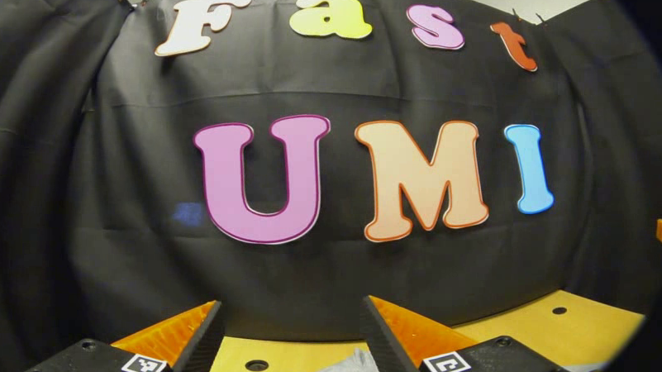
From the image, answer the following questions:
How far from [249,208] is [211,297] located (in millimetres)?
271

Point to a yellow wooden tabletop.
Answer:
(558, 334)

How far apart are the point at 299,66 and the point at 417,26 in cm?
42.2

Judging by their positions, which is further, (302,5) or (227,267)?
(302,5)

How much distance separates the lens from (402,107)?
61.4 cm

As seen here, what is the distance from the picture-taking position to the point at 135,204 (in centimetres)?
53.0

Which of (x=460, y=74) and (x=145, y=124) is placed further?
(x=460, y=74)

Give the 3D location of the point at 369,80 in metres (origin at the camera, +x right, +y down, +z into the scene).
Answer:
(0.104, -0.296, 0.610)

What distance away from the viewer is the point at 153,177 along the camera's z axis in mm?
544

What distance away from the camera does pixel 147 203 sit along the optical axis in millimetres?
536

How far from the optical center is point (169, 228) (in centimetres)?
53.9

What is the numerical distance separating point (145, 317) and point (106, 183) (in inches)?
16.69

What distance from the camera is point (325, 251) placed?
0.571 m

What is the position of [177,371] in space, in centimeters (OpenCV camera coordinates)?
(-5.0, 7.5, 5.9)

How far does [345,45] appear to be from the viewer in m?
0.618

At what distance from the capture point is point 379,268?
574 mm

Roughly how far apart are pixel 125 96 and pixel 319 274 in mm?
756
